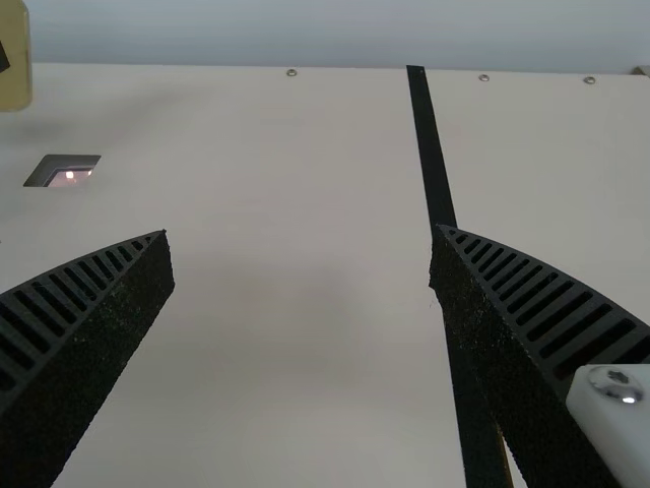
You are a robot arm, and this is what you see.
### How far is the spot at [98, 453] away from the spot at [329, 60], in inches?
Somewhere around 22 in.

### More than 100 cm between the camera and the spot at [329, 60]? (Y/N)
N

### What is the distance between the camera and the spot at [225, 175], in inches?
Somewhere near 16 in.

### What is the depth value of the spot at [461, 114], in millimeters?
Depth: 477 mm.

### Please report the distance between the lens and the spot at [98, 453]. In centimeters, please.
25 cm from the camera.

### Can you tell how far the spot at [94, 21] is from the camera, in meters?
Close to 0.57 m.

